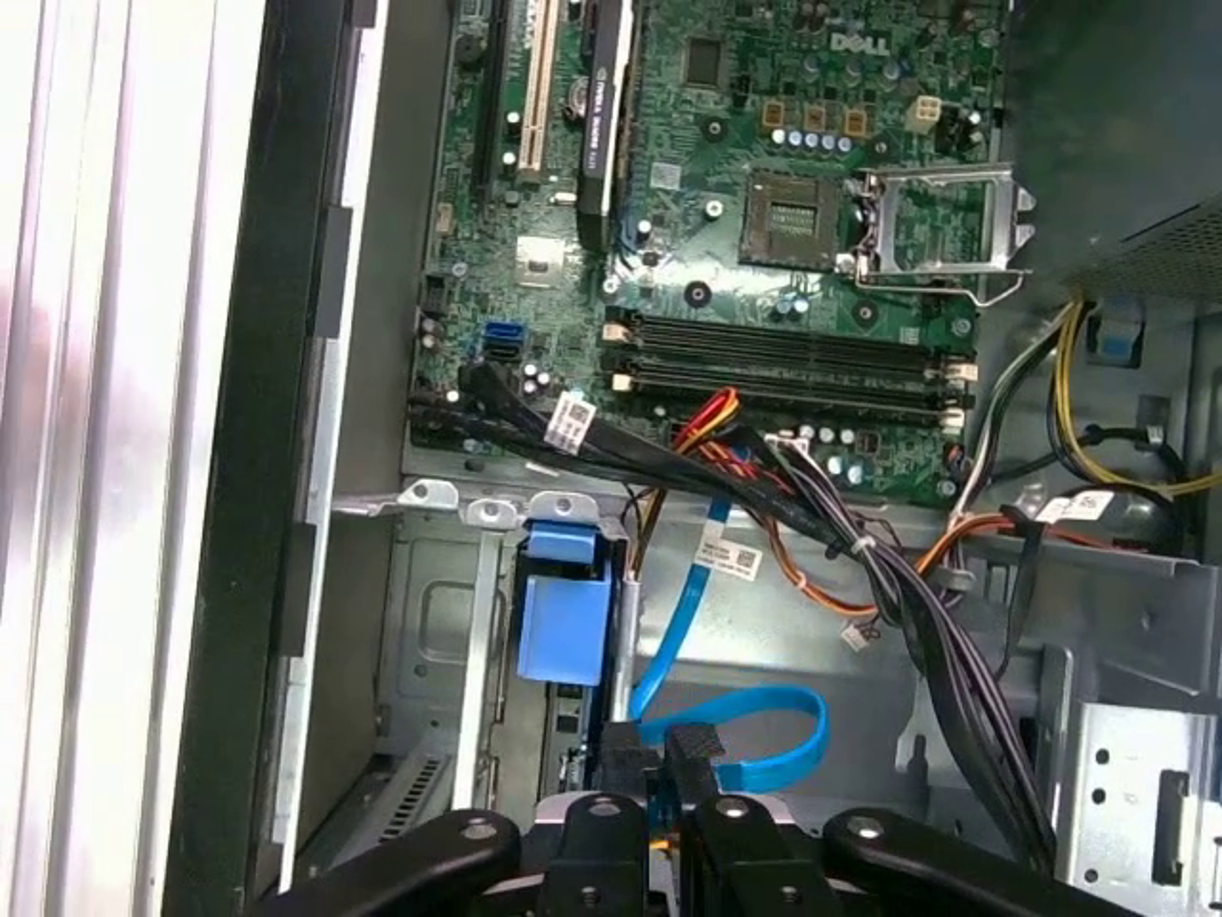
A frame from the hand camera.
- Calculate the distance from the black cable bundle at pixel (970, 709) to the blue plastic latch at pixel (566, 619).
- 13.3 cm
